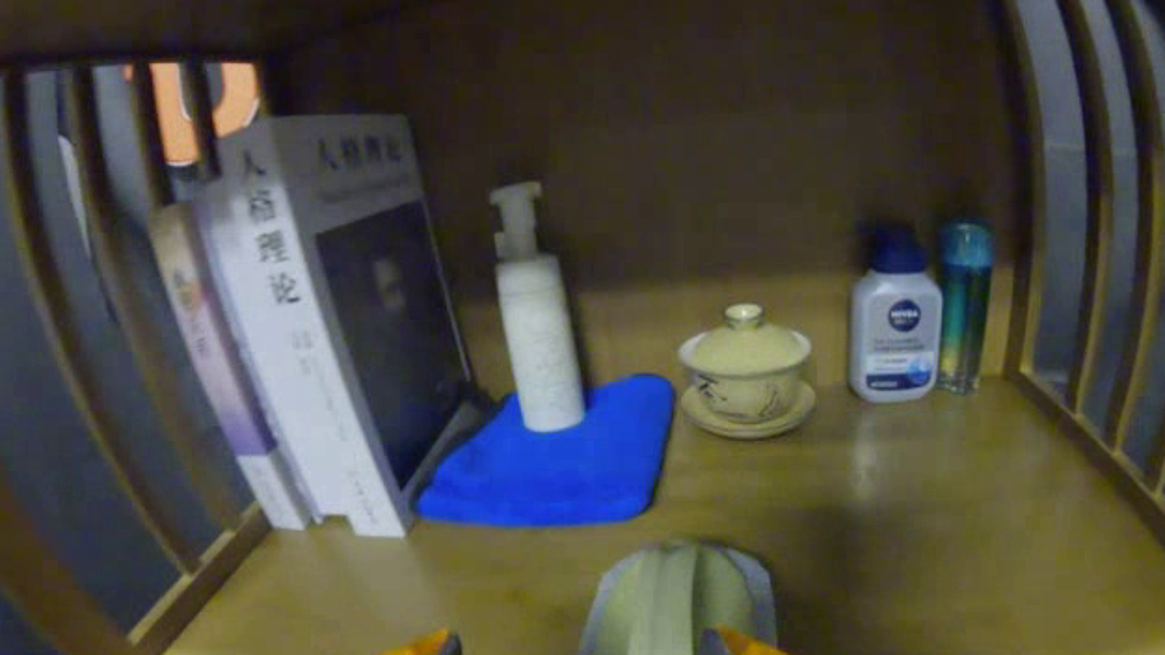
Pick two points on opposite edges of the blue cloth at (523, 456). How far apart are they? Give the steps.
True size ≈ 13.1 cm
Edge pixels: (442, 463), (664, 444)
Size in pixels = sqrt((664 - 442)^2 + (463 - 444)^2) = 223 px
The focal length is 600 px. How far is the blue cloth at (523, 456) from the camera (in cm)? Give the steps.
Depth = focal length * true size / size in pixels = 600 * 13.1 / 223 = 35.2 cm
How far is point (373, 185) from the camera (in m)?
0.304
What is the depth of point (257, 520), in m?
0.333
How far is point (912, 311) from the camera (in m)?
0.351
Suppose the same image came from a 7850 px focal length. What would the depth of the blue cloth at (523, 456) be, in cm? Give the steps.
Depth = focal length * true size / size in pixels = 7850 * 13.1 / 223 = 461.1 cm
